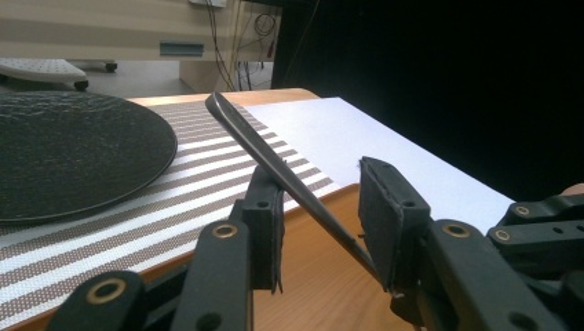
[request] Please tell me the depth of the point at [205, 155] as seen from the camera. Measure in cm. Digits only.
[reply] 34.8
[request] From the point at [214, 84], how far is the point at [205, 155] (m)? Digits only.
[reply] 1.522
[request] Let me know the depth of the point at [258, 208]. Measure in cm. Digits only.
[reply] 7.5
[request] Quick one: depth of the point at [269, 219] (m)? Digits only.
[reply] 0.076
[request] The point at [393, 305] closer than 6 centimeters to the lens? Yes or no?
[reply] no
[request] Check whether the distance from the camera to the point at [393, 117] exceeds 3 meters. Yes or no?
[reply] no
